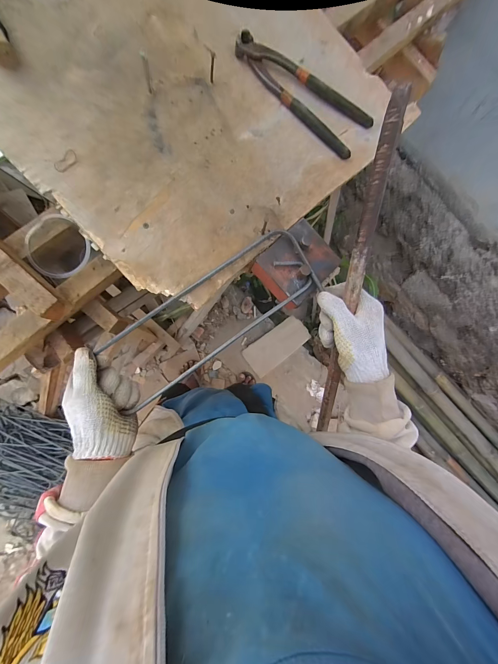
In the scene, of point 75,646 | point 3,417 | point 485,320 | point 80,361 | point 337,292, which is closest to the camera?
point 75,646

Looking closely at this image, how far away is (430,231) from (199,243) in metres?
1.15

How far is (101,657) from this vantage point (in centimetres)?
12.4

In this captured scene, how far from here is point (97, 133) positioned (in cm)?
38.3

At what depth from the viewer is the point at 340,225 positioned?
4.810 feet

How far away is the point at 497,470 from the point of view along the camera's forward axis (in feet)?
5.46

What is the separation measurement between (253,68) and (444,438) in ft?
6.49

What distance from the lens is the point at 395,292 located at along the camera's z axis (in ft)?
5.05

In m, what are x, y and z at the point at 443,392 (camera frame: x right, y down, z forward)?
(1.145, 0.357, 1.641)

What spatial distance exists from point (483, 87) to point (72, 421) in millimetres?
1212

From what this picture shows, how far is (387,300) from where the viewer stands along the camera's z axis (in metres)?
1.61

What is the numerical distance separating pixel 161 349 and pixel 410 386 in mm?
1416

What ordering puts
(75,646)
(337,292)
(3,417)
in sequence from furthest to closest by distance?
(3,417)
(337,292)
(75,646)

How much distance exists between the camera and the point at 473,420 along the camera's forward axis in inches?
65.68

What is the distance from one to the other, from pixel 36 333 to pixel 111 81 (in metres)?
0.38

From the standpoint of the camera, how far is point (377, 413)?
35.9 centimetres

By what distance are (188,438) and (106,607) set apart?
0.669 feet

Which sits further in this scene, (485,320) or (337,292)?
(485,320)

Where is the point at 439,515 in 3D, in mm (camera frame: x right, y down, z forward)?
(137, 132, 201)

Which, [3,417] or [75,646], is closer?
[75,646]

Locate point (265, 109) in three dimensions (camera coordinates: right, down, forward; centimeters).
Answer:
(2.4, -32.9, 41.3)

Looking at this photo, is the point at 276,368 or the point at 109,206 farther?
the point at 276,368

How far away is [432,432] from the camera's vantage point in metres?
1.66
